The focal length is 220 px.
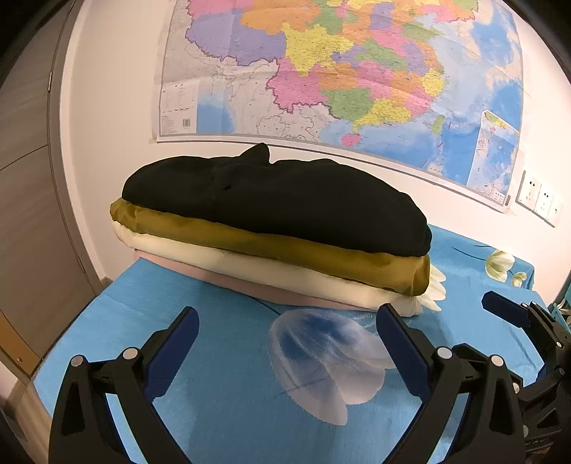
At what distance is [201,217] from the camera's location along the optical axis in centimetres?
24.3

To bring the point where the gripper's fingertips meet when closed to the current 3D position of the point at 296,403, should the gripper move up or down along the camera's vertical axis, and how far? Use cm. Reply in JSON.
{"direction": "down", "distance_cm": 10.6}

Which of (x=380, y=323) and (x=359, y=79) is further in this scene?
(x=359, y=79)

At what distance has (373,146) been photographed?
371 mm

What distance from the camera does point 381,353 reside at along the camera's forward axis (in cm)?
20.3

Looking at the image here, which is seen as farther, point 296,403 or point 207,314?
point 207,314

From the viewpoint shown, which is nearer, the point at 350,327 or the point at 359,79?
the point at 350,327

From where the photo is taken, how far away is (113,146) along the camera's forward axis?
1.770 feet

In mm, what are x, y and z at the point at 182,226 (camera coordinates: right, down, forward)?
(-124, -22, 247)

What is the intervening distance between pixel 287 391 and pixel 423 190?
43.3 cm

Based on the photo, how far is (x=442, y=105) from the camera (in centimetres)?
27.8

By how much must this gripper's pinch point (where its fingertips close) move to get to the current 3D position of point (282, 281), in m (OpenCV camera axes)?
(-0.002, 0.005, 0.099)

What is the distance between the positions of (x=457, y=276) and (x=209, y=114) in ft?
2.068

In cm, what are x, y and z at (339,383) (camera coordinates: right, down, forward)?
(5.3, 13.3, 17.6)

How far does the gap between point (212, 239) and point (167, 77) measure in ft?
1.642

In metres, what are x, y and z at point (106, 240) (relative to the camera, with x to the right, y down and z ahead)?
(-0.876, -0.021, 0.825)

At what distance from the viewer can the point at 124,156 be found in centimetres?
54.8

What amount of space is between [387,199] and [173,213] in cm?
26.4

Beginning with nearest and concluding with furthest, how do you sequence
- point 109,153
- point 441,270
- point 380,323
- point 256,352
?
point 380,323 < point 256,352 < point 441,270 < point 109,153

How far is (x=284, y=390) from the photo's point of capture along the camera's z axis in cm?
16.8

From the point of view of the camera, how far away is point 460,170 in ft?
1.082

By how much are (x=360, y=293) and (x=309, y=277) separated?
0.061 m

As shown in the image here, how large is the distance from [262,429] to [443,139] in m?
0.522

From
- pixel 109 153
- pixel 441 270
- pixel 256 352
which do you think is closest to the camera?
pixel 256 352

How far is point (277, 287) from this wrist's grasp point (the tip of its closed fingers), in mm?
105

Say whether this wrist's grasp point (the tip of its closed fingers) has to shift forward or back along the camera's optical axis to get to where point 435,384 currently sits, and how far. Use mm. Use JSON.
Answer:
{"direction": "back", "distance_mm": 82}

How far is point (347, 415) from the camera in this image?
146 mm
